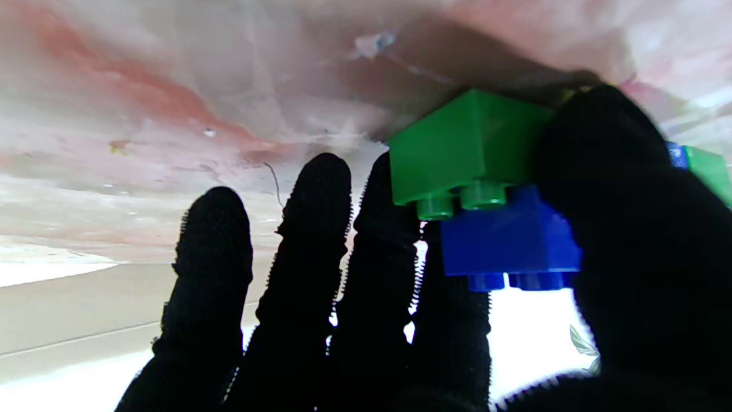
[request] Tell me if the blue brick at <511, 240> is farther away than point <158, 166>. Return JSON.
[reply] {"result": false}
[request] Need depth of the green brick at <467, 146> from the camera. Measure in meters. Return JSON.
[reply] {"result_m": 0.077}
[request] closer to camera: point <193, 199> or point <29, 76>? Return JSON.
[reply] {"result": "point <29, 76>"}
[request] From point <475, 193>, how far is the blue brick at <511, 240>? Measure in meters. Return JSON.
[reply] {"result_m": 0.014}
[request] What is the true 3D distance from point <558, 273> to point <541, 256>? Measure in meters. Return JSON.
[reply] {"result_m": 0.009}
